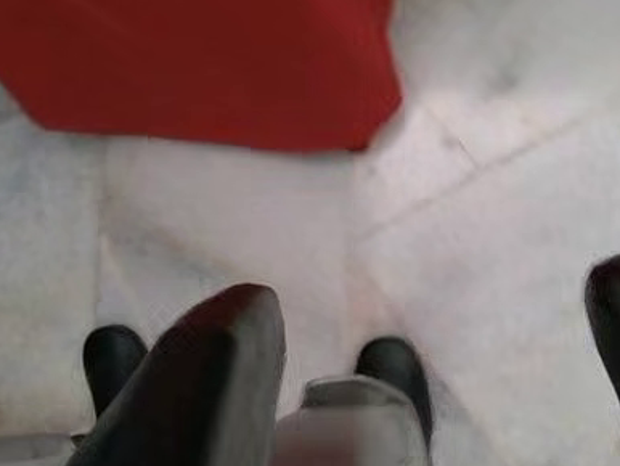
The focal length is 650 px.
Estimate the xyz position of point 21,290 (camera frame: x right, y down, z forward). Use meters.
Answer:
(-0.302, 0.061, 0.703)

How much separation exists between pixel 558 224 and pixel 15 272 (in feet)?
1.82

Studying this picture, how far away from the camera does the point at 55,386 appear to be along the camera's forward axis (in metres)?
0.69

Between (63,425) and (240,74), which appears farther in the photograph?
(63,425)

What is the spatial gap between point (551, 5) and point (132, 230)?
18.52 inches

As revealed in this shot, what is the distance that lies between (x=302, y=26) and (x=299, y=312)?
11.42 inches

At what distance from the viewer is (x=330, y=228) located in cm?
64.1

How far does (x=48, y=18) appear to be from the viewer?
1.499 feet

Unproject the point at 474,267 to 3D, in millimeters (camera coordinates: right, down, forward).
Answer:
(157, 33, 612)

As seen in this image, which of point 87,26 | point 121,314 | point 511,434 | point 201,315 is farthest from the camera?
point 121,314

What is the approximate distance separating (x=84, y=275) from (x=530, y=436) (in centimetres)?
47.3

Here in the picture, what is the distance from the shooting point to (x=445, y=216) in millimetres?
622

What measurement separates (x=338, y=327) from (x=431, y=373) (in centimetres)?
10.0

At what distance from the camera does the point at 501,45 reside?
62.9 centimetres

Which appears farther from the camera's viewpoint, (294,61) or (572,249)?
(572,249)

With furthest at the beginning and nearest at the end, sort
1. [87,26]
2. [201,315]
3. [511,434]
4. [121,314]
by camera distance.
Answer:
[121,314] > [511,434] > [87,26] > [201,315]

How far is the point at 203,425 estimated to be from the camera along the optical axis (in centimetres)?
6.3

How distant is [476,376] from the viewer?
60.1 centimetres

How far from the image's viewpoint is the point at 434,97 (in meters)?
0.64

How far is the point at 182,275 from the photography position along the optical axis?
667 millimetres

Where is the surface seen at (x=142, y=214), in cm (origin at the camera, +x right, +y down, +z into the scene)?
(-17.0, -1.8, 67.9)

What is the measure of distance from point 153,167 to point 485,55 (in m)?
0.35

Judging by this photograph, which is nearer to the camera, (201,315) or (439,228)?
(201,315)
